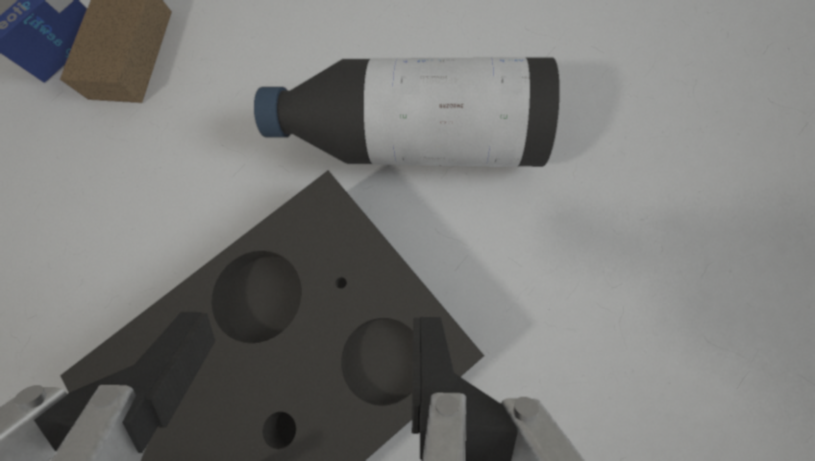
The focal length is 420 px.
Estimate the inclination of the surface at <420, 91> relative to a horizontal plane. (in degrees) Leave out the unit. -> 11
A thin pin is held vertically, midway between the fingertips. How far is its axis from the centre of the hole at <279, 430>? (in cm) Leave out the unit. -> 6
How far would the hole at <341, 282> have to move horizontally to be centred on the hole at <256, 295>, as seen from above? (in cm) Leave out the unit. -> 4
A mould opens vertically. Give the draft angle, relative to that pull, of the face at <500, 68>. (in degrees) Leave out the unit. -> 73
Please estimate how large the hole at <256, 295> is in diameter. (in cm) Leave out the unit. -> 5
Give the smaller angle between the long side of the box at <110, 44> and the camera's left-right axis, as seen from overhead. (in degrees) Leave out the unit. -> 83
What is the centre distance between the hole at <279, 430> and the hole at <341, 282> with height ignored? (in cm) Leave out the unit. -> 7
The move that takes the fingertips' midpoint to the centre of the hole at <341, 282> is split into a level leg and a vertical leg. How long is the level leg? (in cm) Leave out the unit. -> 3
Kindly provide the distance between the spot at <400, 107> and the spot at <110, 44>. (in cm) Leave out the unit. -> 22
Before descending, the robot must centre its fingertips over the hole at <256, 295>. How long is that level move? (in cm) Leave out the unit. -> 7
